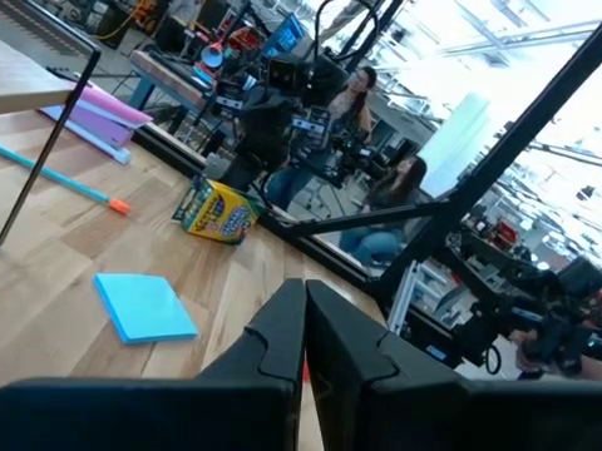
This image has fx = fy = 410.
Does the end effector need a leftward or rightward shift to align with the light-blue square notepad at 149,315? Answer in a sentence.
For the light-blue square notepad at 149,315, it's left.
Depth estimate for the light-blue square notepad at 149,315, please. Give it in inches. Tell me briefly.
About 14.2 in from the camera.
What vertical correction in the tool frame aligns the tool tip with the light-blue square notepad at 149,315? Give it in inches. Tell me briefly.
5.5 in down relative to the gripper axis.
